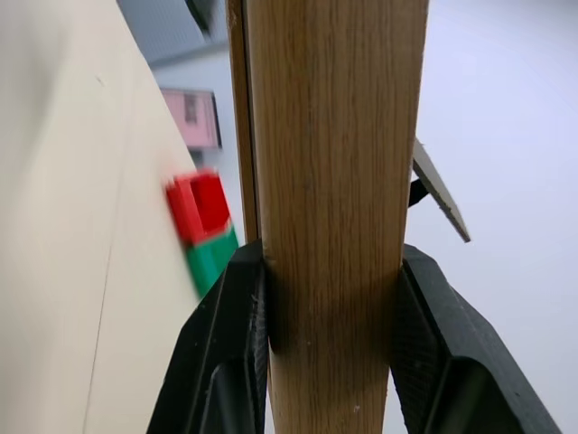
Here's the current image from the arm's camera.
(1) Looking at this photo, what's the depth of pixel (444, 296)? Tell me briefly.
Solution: Estimated at 68 millimetres.
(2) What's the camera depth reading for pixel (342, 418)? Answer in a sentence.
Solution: Its depth is about 88 millimetres.
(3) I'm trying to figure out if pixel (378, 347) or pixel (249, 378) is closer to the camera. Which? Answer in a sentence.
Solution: Pretty sure it's pixel (249, 378).
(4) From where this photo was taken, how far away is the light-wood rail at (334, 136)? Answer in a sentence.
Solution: Its depth is about 66 millimetres.
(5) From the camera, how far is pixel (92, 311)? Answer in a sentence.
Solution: It's 268 millimetres away.
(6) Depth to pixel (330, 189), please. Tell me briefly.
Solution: Somewhere near 68 millimetres.
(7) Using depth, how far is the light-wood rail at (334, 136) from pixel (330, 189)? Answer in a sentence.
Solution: That's roughly 10 millimetres.
